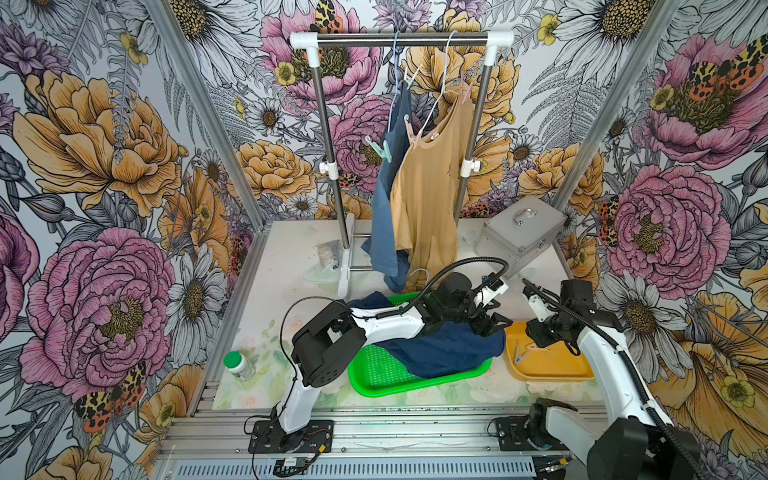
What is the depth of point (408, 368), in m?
0.848
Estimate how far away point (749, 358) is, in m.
0.577
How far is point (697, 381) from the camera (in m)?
0.675
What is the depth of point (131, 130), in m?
0.655
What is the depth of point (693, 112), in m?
0.680
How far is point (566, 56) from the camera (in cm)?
82.4
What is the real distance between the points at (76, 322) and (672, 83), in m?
1.359
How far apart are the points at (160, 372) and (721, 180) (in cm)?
131.8
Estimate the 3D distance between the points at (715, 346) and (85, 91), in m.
1.339
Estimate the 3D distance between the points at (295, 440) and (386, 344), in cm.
32.4
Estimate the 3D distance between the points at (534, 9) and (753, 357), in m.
0.876
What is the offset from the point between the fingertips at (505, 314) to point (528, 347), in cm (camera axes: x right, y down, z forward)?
10.2, 11.9, 9.9
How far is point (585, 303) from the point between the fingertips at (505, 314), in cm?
19.5
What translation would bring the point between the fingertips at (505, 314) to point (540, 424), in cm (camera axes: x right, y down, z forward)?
3.2, 21.7, -12.0
